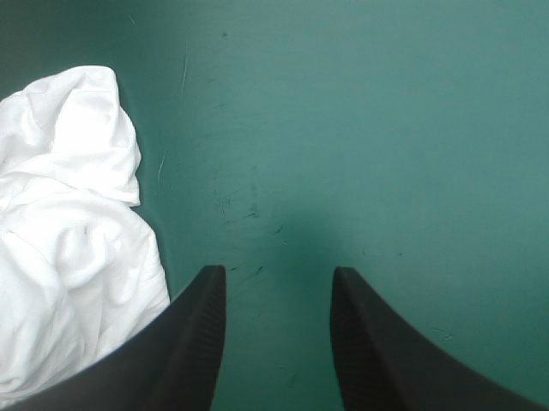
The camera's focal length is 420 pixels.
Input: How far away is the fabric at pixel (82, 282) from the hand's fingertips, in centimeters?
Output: 22.1
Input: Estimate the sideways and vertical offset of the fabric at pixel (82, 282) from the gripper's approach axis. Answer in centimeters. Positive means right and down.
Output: -13.4, 9.4
